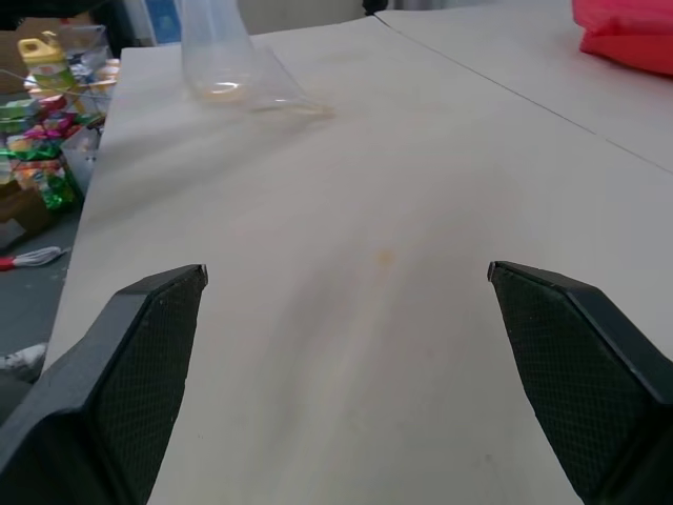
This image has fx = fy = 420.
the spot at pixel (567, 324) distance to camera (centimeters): 7
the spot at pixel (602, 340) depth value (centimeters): 6
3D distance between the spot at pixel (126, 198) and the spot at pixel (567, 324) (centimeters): 32
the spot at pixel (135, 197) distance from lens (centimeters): 32
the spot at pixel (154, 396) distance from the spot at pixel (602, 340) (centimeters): 7
